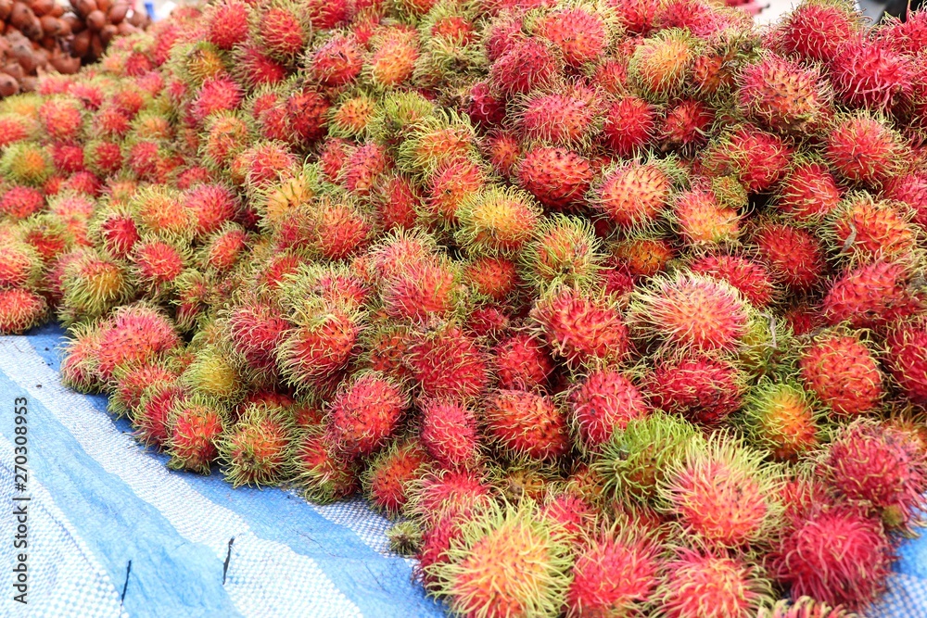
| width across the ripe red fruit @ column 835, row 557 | 2.0 inches |
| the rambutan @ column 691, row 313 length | 2.3 inches |
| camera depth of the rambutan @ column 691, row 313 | 20.0 inches |
